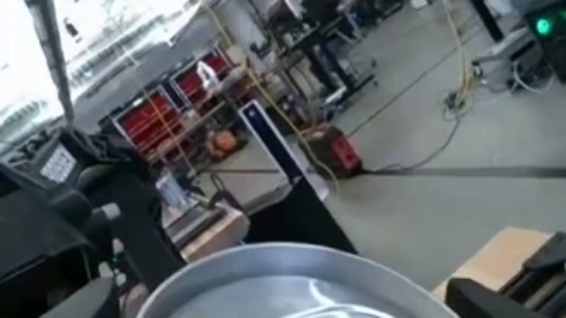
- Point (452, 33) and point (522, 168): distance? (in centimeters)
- 268.2 centimeters.
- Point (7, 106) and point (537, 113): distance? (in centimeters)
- 425.4 centimeters.
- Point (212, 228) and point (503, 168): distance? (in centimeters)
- 167.1 centimeters.
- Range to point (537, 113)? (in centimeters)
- 320.1 centimeters.
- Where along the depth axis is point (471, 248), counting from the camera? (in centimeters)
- 239.2 centimeters.
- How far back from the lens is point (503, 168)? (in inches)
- 112.8 inches.
